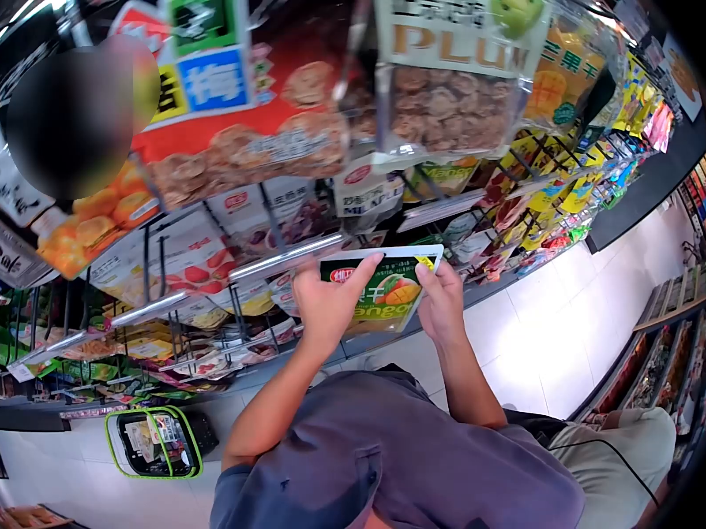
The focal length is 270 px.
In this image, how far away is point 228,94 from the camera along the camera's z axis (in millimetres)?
112

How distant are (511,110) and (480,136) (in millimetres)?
47

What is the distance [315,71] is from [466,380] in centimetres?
41.9

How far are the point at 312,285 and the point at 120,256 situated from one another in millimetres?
346

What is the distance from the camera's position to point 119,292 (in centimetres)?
37.3

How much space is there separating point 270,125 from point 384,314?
33.3 cm

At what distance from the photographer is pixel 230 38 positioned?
8.5cm

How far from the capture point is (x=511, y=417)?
2.860ft

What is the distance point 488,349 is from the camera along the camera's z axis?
5.341ft

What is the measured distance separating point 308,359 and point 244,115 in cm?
27.8

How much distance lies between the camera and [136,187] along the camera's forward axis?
0.146m

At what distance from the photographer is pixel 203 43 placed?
3.22 inches

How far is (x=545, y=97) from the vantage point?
219 mm

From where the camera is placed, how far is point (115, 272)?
0.335 metres

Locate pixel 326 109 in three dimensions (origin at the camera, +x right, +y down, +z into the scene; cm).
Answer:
(-1.5, -10.1, 15.7)

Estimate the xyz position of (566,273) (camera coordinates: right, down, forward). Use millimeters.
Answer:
(1723, 72, 1673)

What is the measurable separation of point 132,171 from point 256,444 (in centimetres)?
35.7

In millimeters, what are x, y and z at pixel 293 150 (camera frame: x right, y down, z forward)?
(-38, -76, 165)
